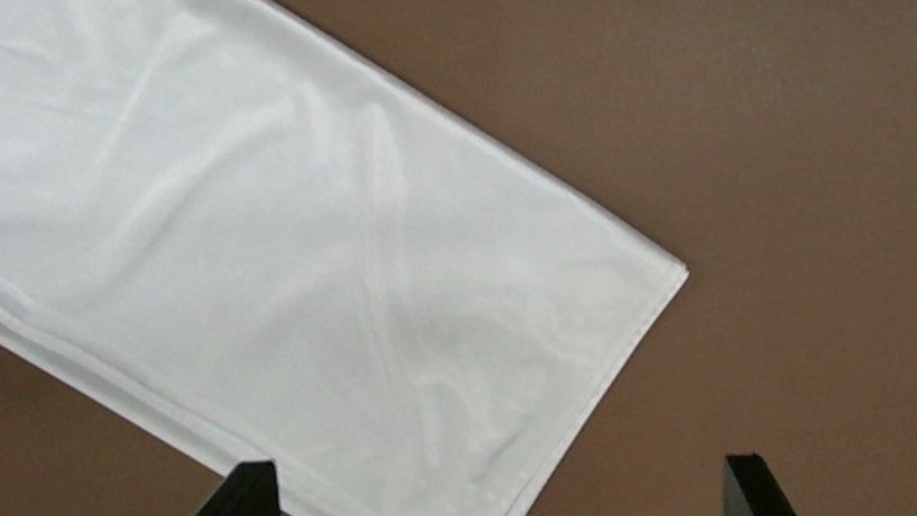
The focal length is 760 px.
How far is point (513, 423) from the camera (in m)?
0.616
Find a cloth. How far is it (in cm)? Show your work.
Location: (275, 267)
Endpoints: (94, 398), (312, 29)
Apparent size = sqrt((312 - 94)^2 + (398 - 29)^2) = 429 px
Actual size ≈ 35.5 cm
Depth = focal length * actual size / apparent size = 760 * 35.5 / 429 = 62.9 cm
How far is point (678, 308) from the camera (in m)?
0.609
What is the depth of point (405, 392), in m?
0.615
